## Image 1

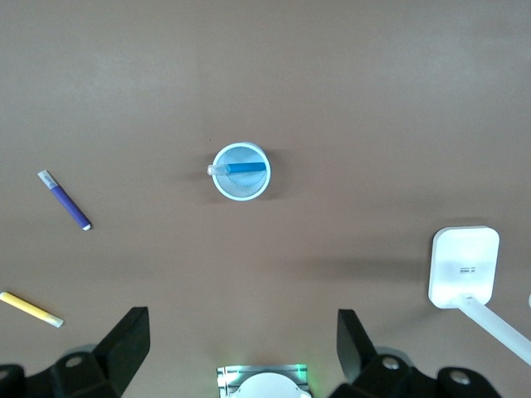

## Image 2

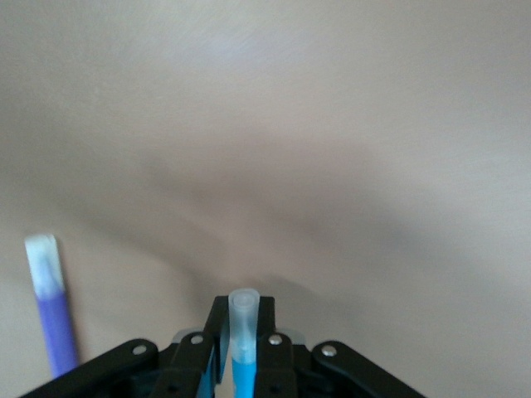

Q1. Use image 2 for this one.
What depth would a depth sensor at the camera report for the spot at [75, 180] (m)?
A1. ~0.186 meters

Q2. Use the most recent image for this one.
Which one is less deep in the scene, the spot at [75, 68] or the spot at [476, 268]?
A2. The spot at [75, 68]

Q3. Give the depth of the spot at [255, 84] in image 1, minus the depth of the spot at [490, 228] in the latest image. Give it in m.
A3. 0.367 meters

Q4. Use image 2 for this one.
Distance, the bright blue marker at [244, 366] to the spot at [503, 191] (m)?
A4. ~0.170 meters

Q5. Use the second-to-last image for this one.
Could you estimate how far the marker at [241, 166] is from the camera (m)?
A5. ~0.533 meters

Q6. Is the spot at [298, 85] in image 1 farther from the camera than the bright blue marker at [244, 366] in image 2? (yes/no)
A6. Yes

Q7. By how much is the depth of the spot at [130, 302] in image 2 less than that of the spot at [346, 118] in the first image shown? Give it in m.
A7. 0.358 meters

